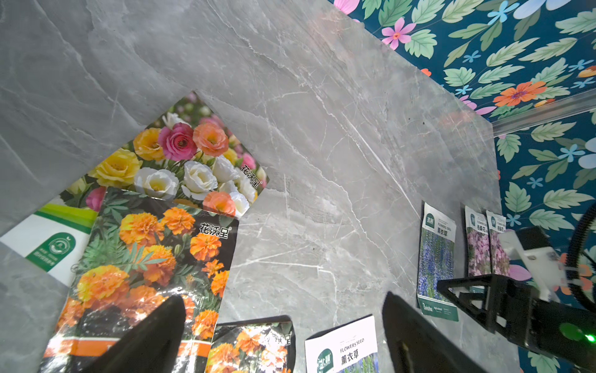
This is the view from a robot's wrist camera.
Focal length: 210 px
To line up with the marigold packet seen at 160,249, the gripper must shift left.
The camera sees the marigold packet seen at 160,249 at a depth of eighteen centimetres.
